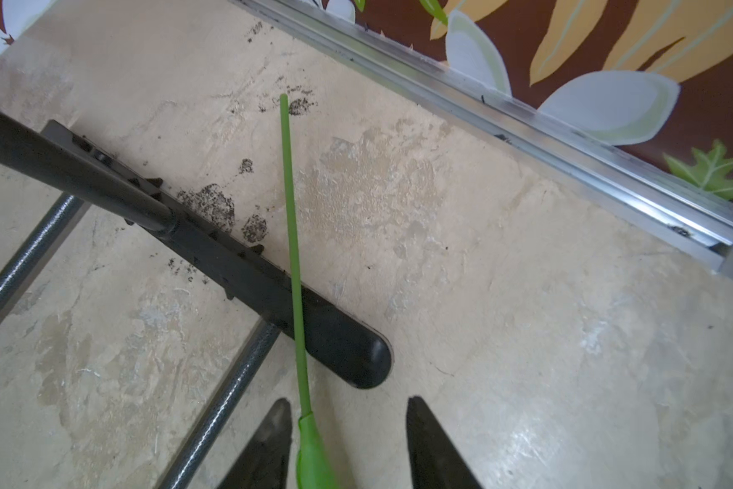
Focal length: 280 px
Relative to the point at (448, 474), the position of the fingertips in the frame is higher.
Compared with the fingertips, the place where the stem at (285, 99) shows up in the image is higher.
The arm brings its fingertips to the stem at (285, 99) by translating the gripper 2 inches left, 3 inches up and 7 inches forward.
